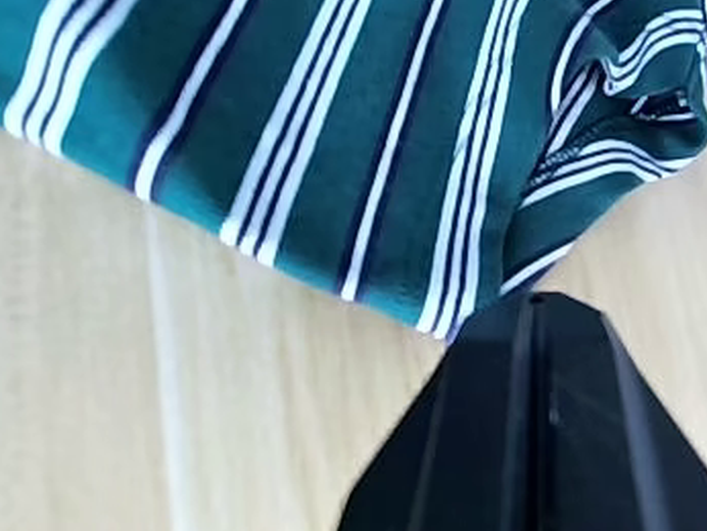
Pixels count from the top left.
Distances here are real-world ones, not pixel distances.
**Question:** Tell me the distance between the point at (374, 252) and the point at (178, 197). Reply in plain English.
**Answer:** Estimated: 39 mm.

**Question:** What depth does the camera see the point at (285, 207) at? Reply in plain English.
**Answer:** The camera is 132 mm from the point at (285, 207).

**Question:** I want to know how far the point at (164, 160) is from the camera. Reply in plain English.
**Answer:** It's roughly 126 mm from the lens.

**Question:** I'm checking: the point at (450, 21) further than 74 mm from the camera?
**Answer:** Yes.

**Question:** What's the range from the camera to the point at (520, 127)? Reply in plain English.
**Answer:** Its depth is about 146 mm.

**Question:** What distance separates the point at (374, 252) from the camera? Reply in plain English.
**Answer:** The camera is 134 mm from the point at (374, 252).

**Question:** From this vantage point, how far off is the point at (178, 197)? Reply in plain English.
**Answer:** The point at (178, 197) sits about 128 mm away.

